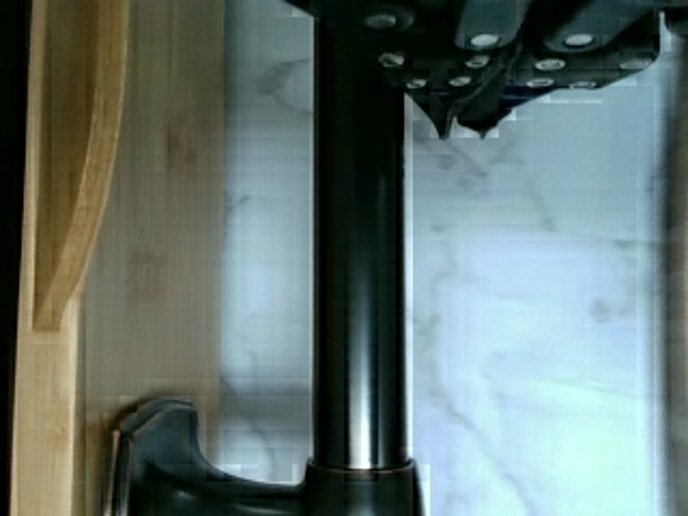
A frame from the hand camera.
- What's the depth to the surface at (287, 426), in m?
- 0.217 m
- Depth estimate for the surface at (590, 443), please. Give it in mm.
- 207 mm
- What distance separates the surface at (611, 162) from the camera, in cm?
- 21.4 cm
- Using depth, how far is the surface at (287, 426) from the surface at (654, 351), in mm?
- 118 mm
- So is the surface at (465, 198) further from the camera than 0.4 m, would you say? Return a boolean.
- false
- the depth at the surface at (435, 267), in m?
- 0.218 m
